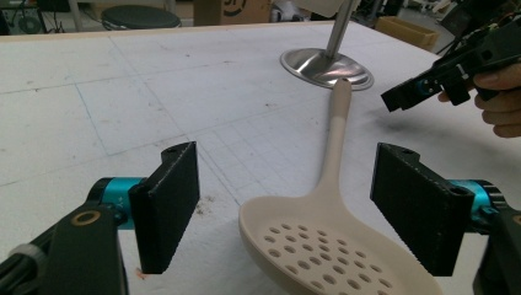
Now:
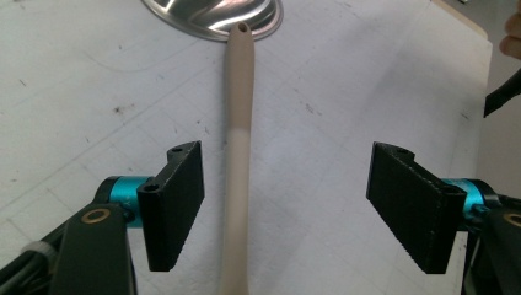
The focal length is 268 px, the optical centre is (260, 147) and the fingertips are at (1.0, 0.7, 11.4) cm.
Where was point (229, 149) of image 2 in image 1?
[331, 129]
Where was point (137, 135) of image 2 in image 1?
[276, 116]
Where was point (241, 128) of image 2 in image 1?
[339, 116]
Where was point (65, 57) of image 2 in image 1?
[244, 82]
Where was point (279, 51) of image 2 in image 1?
[369, 97]
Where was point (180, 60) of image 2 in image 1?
[303, 92]
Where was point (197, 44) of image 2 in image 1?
[314, 87]
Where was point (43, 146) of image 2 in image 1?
[230, 110]
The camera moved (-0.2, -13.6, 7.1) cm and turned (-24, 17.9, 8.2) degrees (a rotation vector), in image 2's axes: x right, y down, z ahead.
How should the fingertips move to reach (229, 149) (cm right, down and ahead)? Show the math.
In image 1: (331, 129)
Lens distortion: small
Corrected for the turn = (331, 129) rotated by (24, -17.9, -8.2) degrees = (236, 2)
Shift in y = 2 - 149 = -147 px
Pixels from centre = 2 - 147 = -145 px
Depth = (focal length * move down - pixels from centre * move ahead) / shift = (268 * (-13.6) - (-145) * 7.1) / (-147) = (-3644.8 - (-1029.5)) / (-147) = -2615.3 / (-147) = 17.8 cm
Right of the camera = (x - centre x) * depth / focal length = (229 - 260) * 17.8 / 268 = -2.1 cm
Down from the camera = (y - centre y) * depth / focal length = (149 - 147) * 17.8 / 268 = 0.1 cm
From the fingertips = (right, down, depth) - fingertips = (-2.1, 0.1, 17.8) - (1.0, 0.7, 11.4) = (-3.1, -0.6, 6.4) cm
Between the fingers? no
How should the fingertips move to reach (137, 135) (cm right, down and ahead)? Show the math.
In image 1: (276, 116)
Lens distortion: small
Corrected for the turn = (276, 116) rotated by (24, -17.9, -8.2) degrees = (170, -12)
Shift in y = -12 - 135 = -147 px
Pixels from centre = -12 - 147 = -159 px
Depth = (focal length * move down - pixels from centre * move ahead) / shift = (268 * (-13.6) - (-159) * 7.1) / (-147) = (-3644.8 - (-1128.9)) / (-147) = -2515.9 / (-147) = 17.1 cm
Right of the camera ≈ -8.0 cm
Down from the camera ≈ -0.7 cm
From the fingertips = (right, down, depth) - fingertips = (-8.0, -0.7, 17.1) - (1.0, 0.7, 11.4) = (-9.0, -1.4, 5.7) cm
Between the fingers? no
